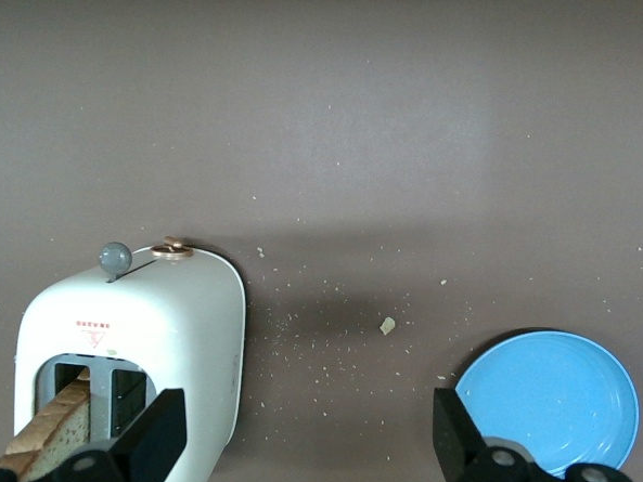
In which lateral direction, left or right, does the toaster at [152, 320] sit relative to the gripper? Tell me briefly.
Answer: Left, judging by the image.
I need the approach-axis distance from the fingertips to the toaster. Tell me briefly.
Answer: Around 5.0 inches to go.
Which side of the fingers is the plate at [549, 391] on, and how far over? Tell me briefly.
Answer: That's 9.4 inches right.
How far to go forward till I'm level with the plate? Tell me briefly.
Answer: 10.9 inches along the approach axis.
